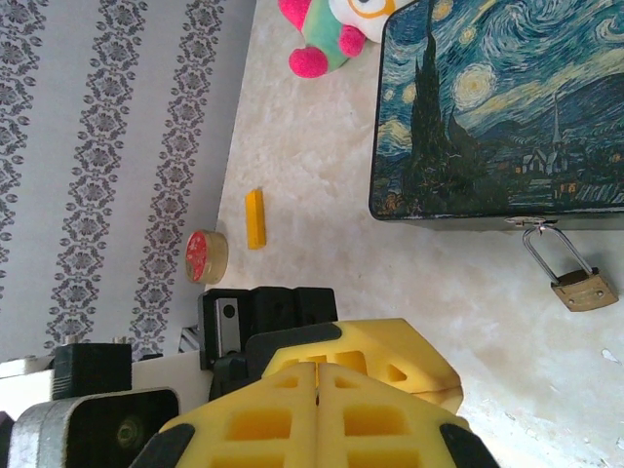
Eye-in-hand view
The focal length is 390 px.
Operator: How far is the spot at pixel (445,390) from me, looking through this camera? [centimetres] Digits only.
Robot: 11.0
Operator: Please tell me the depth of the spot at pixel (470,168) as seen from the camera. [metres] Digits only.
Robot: 0.253
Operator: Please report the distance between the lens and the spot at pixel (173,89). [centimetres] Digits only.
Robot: 70.3
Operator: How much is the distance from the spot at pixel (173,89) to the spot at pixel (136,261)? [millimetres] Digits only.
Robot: 326
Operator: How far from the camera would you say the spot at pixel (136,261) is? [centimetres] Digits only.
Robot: 71.1
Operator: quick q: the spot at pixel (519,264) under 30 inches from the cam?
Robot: yes
